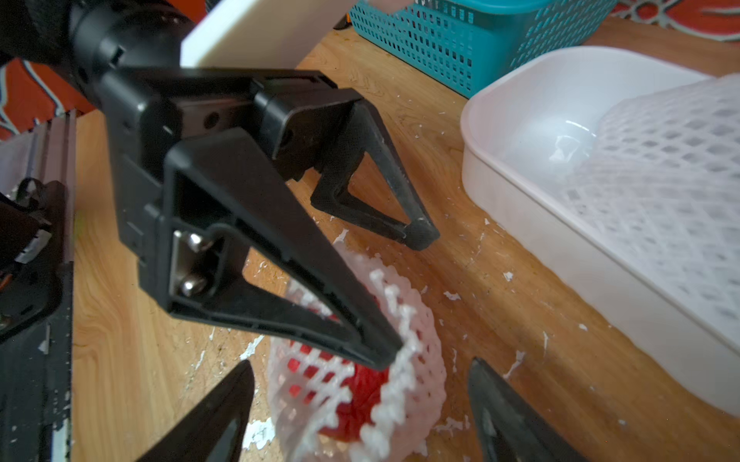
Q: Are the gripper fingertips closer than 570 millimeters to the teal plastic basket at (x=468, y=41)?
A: yes
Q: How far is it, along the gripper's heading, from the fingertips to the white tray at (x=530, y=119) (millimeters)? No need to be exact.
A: 212 millimeters
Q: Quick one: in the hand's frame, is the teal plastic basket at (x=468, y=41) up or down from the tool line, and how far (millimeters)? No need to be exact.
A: 126 millimeters up
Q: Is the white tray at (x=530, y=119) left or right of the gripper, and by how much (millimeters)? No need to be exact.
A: 165 millimeters to the right
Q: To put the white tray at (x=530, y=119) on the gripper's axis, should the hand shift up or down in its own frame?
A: up
